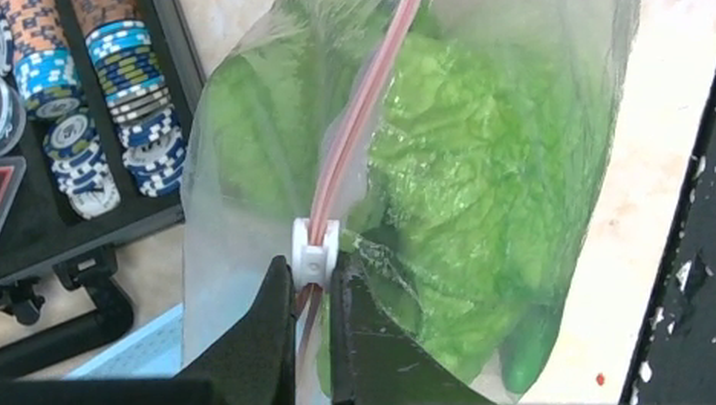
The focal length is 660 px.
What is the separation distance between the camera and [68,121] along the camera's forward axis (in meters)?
0.42

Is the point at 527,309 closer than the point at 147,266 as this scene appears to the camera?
Yes

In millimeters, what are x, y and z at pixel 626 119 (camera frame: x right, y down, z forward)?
(163, -51, 412)

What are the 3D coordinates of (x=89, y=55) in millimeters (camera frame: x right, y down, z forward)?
(-167, -91, 399)

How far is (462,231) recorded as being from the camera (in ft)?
0.49

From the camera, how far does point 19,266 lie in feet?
1.33

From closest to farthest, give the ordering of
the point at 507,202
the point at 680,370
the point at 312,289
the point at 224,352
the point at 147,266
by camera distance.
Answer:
the point at 224,352
the point at 312,289
the point at 507,202
the point at 680,370
the point at 147,266

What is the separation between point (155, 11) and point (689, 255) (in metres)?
0.36

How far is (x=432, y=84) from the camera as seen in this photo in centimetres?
14.5

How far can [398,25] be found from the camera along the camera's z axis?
0.392ft

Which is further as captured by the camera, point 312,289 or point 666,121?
point 666,121

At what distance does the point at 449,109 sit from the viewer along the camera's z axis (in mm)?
147

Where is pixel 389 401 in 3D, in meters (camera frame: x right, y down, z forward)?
(0.003, 0.022, 0.075)

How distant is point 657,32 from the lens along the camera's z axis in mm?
412

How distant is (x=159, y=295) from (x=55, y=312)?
7.5cm

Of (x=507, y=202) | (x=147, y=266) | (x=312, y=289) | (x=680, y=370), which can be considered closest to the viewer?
(x=312, y=289)

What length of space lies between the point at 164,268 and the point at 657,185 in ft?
1.05

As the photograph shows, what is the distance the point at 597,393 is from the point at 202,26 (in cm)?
34.9

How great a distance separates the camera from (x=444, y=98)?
5.75 inches

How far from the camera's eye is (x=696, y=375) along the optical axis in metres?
0.40

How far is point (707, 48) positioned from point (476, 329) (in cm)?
33.1

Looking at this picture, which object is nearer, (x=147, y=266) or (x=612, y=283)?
(x=612, y=283)

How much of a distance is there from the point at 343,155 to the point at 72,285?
333mm
